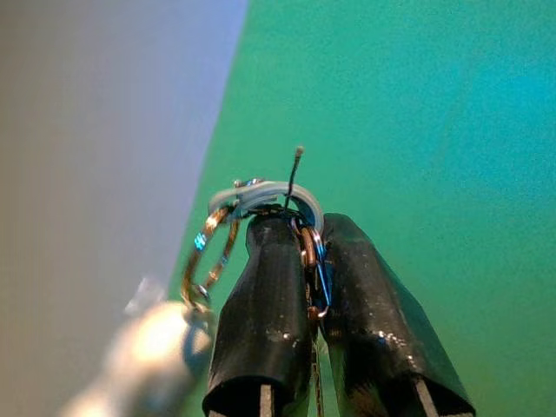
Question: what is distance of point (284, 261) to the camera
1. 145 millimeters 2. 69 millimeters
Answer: 2.

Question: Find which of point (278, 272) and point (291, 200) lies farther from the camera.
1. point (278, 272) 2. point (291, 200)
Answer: 2.

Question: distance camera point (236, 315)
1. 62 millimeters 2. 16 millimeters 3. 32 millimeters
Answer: 1.

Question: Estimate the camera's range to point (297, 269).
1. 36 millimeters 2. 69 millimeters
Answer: 2.

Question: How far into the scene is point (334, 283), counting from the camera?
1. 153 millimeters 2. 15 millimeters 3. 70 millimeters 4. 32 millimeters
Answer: 3.

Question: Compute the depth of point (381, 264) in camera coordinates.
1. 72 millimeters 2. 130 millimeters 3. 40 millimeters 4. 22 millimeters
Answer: 1.

